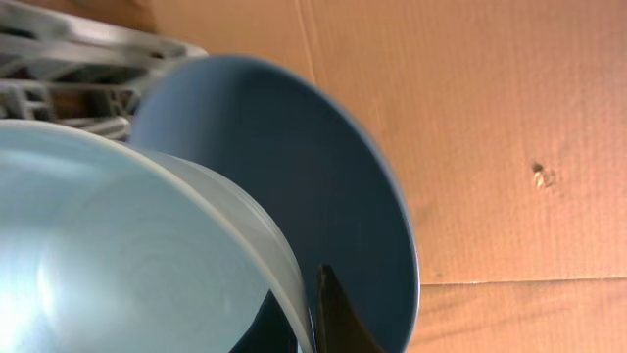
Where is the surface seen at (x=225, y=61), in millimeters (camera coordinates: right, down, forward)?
(-43, -57, 159)

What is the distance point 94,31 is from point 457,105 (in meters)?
0.285

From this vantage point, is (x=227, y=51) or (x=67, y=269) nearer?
(x=67, y=269)

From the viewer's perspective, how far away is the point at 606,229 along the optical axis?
0.283 metres

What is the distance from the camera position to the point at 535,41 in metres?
0.264

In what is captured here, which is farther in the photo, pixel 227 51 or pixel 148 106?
pixel 227 51

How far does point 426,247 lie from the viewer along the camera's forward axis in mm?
339

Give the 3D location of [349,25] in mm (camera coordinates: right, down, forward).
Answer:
(38, -145, 307)

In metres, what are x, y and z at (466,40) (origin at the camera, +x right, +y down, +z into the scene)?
(0.139, -0.119, 0.280)

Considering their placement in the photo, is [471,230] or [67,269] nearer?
[67,269]

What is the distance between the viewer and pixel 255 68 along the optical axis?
16.4 cm

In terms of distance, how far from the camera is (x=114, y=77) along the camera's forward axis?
265 millimetres

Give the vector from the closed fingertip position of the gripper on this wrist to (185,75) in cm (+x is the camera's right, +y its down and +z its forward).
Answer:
(-6.6, -8.7, 7.2)

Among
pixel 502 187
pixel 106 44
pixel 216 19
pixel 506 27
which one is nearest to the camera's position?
pixel 106 44

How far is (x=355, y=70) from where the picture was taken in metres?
0.316

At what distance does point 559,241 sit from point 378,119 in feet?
0.678

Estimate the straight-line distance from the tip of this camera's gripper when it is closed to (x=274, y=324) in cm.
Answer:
3.4

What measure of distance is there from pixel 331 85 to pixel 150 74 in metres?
0.169

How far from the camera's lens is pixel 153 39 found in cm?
22.1

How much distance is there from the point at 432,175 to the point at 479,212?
0.058m

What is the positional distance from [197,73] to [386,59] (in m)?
0.199

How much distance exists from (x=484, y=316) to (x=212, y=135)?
1.096 feet

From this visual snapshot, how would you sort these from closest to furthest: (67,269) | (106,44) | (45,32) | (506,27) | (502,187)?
(67,269) < (45,32) < (106,44) < (506,27) < (502,187)

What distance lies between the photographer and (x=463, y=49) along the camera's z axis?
282 mm

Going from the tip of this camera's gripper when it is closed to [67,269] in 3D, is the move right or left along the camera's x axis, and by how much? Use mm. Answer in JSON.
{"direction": "left", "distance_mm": 97}

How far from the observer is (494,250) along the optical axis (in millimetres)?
318

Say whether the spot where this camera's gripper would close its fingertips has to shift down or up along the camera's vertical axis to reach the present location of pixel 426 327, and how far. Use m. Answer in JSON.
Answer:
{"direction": "down", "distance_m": 0.140}
